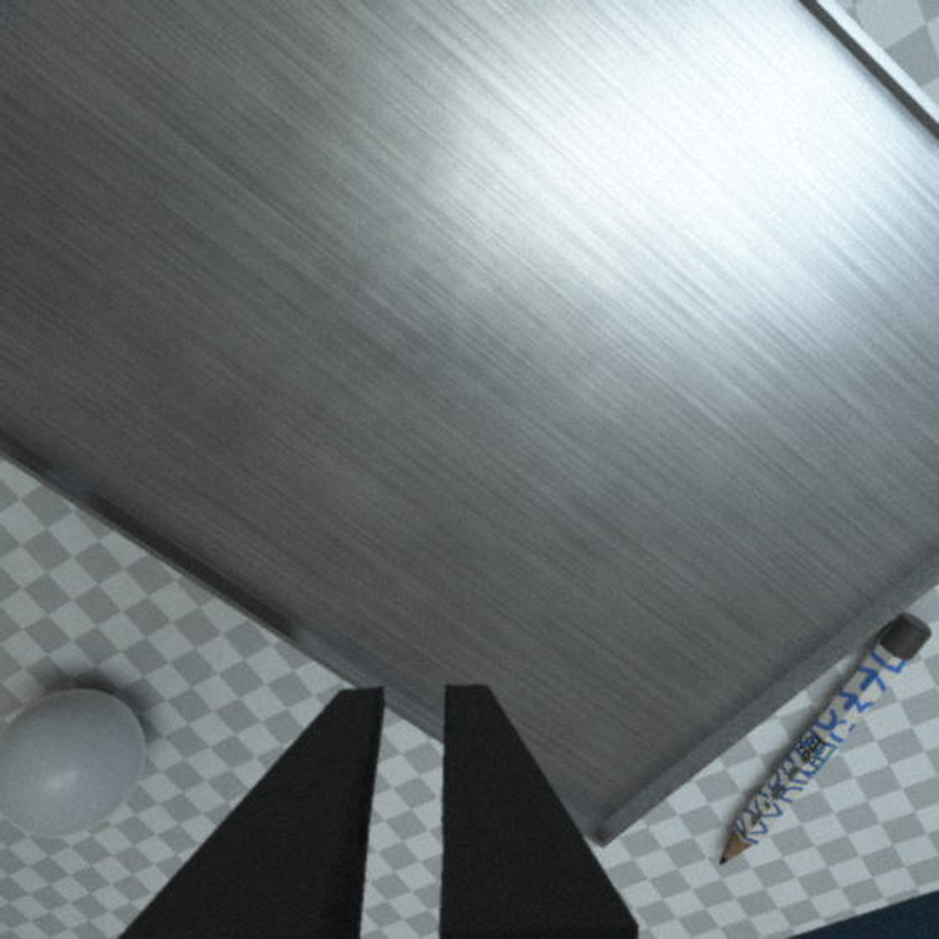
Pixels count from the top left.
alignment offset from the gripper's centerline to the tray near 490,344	0.016 meters right and 0.027 meters up
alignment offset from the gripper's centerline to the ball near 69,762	0.115 meters left and 0.098 meters down
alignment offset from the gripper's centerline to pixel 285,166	0.038 meters left and 0.073 meters up
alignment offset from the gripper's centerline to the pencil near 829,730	0.127 meters right and 0.097 meters down
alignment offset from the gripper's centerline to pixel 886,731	0.151 meters right and 0.104 meters down
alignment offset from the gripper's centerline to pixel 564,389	0.037 meters right and 0.015 meters up
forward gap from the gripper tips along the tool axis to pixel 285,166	0.116 meters
